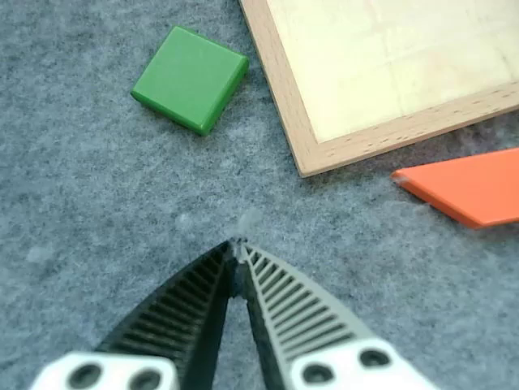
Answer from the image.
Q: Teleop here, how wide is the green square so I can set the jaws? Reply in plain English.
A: 1.4 inches or so.
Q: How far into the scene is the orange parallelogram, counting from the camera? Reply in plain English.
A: It's roughly 5.0 inches from the lens.
